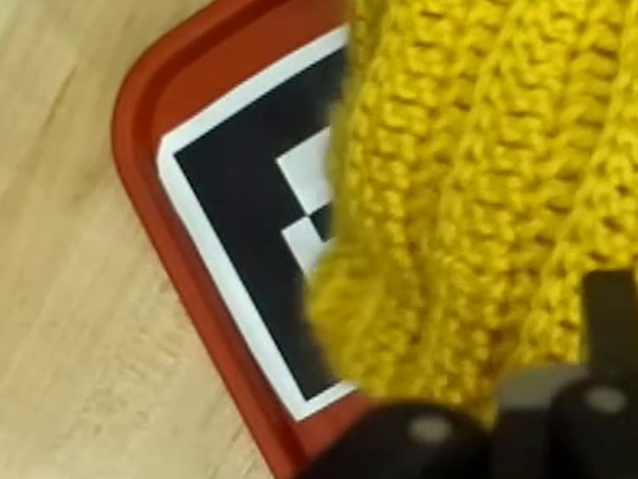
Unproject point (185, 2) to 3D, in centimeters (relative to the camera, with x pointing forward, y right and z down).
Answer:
(37.4, -3.9, -7.2)

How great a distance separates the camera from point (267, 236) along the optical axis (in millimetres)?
362

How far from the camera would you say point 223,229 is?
367mm

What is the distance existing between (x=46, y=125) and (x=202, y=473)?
0.384 feet

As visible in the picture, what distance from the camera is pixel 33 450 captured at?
1.290 feet

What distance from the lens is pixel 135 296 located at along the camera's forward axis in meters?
0.381

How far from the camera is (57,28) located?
0.388 meters

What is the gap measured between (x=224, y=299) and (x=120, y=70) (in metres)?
0.078

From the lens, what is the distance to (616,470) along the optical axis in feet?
0.361

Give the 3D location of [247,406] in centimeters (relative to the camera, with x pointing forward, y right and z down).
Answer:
(36.1, -2.0, 4.9)

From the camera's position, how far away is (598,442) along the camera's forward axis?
11.6 centimetres

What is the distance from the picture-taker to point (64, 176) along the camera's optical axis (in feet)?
1.274

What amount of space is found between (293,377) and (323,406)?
0.041 feet

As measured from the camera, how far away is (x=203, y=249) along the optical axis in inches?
14.55

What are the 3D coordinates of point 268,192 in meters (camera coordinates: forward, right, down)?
(0.362, -0.014, -0.014)
